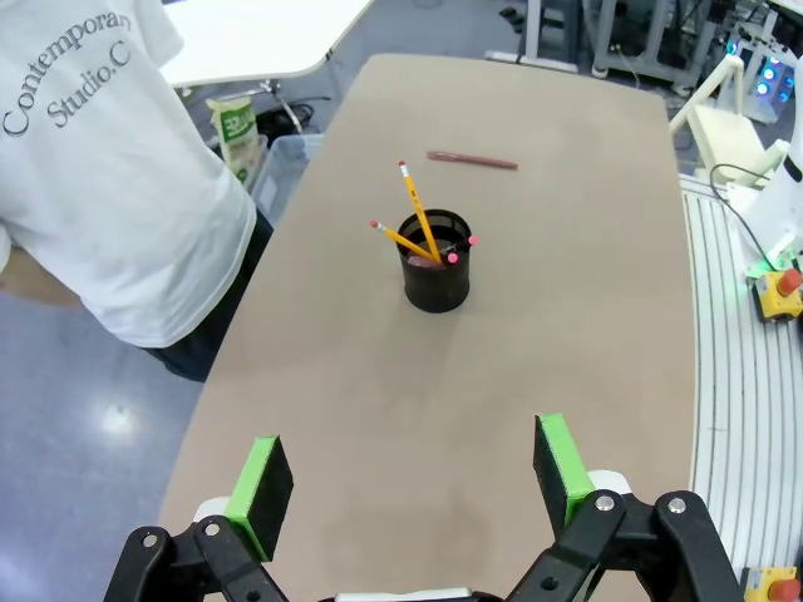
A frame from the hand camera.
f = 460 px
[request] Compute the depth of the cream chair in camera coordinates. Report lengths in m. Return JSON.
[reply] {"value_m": 0.959}
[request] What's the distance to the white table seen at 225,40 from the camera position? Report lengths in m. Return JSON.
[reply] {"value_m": 0.995}
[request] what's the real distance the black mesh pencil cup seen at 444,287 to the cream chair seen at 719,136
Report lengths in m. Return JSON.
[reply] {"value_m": 1.021}
